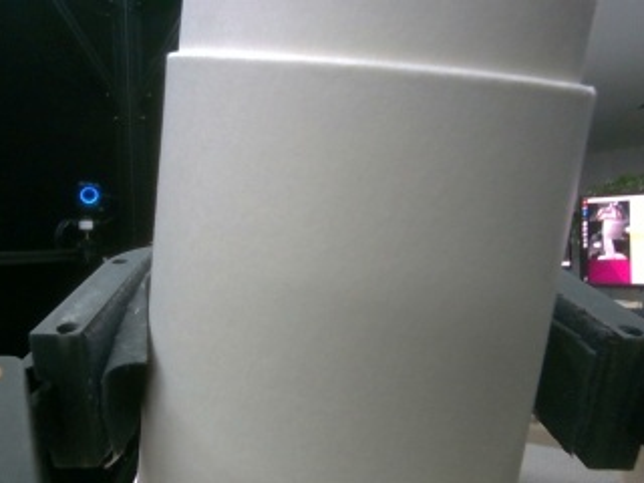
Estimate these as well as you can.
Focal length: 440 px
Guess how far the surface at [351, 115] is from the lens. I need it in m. 0.05 m
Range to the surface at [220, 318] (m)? 0.06 m
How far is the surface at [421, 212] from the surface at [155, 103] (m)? 1.86 m
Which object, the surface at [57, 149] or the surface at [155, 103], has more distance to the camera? The surface at [155, 103]
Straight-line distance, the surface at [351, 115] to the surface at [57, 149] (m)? 1.65 m
